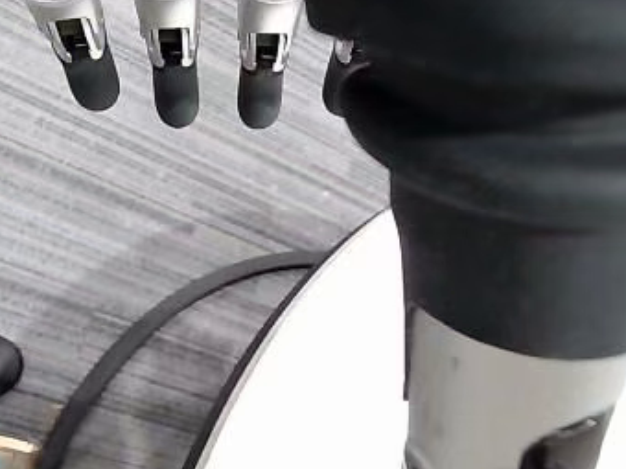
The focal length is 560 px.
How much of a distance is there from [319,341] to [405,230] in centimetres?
19.2

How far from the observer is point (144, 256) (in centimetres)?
59.4

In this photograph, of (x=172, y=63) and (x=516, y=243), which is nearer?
(x=516, y=243)

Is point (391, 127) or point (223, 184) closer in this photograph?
point (391, 127)

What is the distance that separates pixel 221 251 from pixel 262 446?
1.384 feet

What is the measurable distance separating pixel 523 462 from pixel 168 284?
55.4cm

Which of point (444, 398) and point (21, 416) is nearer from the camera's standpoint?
point (444, 398)

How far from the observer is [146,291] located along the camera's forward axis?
1.926 ft

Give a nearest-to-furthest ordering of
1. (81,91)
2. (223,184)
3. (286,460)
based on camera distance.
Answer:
(81,91) < (286,460) < (223,184)

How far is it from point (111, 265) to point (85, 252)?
0.099 feet

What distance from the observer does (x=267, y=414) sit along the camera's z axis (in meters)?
0.241

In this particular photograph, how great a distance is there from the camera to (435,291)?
7.5 cm

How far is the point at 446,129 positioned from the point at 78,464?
0.566 m

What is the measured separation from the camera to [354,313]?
275 mm

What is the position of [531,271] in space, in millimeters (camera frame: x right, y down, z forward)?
(24, 4, 66)

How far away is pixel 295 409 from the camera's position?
0.817 feet

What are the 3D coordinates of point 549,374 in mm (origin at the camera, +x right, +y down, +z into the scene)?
(29, 17, 73)

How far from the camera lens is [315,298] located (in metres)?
0.263

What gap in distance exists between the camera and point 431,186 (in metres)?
0.065

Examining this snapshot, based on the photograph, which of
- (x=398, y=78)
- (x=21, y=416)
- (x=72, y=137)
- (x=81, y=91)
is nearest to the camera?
(x=398, y=78)

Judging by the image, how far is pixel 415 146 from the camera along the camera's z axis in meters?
0.064

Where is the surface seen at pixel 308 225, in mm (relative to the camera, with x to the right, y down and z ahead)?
(-8, -11, 713)

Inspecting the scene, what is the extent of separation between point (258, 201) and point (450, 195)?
2.047 feet
